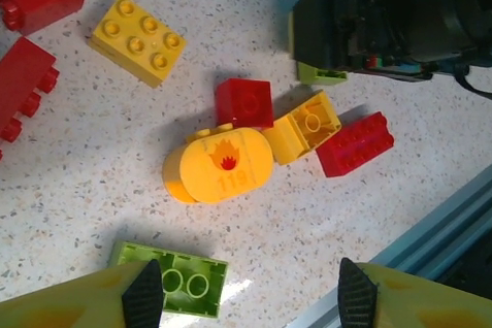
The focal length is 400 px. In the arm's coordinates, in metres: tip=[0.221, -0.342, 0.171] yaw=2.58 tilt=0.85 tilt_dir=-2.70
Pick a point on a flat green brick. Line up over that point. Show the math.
Flat green brick: at (174, 275)
Spot straight below the gripper: (109, 246)
Offset right in the picture ≈ 0.035 m
Offset up in the picture ≈ -0.016 m
Picture right, in the arm's axes = (cos(yaw), sin(yaw)) = (cos(2.58), sin(2.58)) = (-0.846, 0.533)
Picture up, in the arm's axes = (-sin(yaw), cos(yaw)) = (-0.533, -0.846)
Move = offset right × picture right + offset up × picture up = 0.035 × (-0.846, 0.533) + (-0.016) × (-0.533, -0.846) = (-0.021, 0.032) m
New position = tip + move = (0.221, -0.342) + (-0.021, 0.032) = (0.200, -0.310) m
Distance to move = √((-0.021)² + 0.032²) = 0.038 m
Lined up before the move (within 0.02 m)? 0.038 ≥ 0.02, so no
